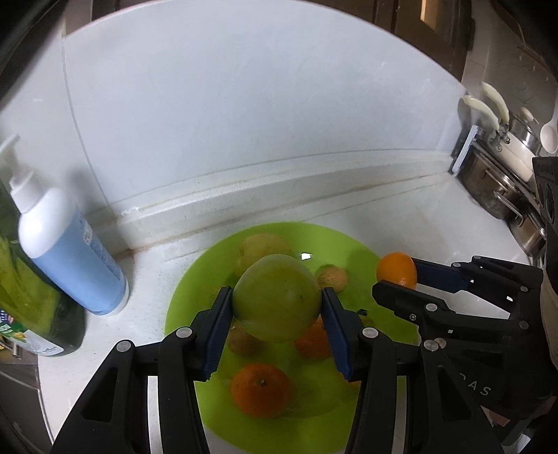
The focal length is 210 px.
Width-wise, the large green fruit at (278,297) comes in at 1.8 inches.
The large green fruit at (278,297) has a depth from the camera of 3.8 inches.
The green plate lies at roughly 4.6 inches from the camera.
